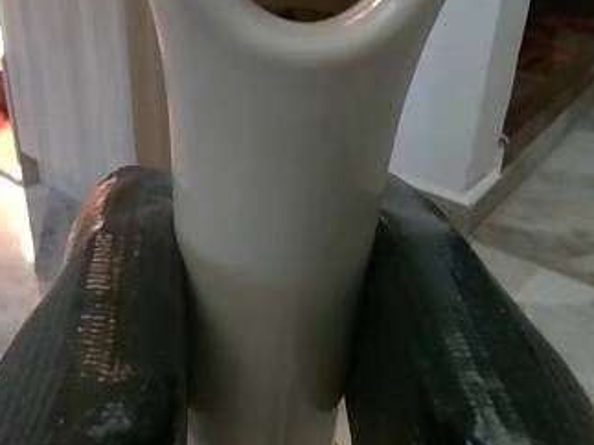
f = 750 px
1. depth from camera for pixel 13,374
About 6.2 cm from the camera.
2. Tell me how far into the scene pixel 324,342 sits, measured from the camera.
Approximately 8.0 cm.
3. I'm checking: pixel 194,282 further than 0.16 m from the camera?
Nope
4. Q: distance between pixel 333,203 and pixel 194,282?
It's about 1.7 cm.
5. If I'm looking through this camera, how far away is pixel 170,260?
About 7.4 cm from the camera.
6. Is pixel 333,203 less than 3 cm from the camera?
Nope
